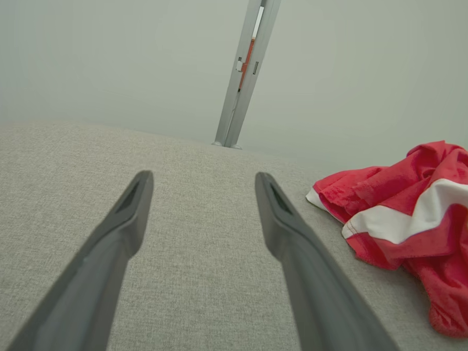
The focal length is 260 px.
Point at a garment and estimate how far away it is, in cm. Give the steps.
Location: (411, 208)
Endpoints: (383, 167), (463, 337)
Size in pixels = sqrt((463 - 383)**2 + (337 - 167)**2) = 188 px
Real size ~ 16.5 cm
Depth = focal length * real size / size in pixels = 260 * 16.5 / 188 = 22.8 cm
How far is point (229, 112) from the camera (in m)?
0.79
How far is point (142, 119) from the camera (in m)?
0.78
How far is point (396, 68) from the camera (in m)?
0.74
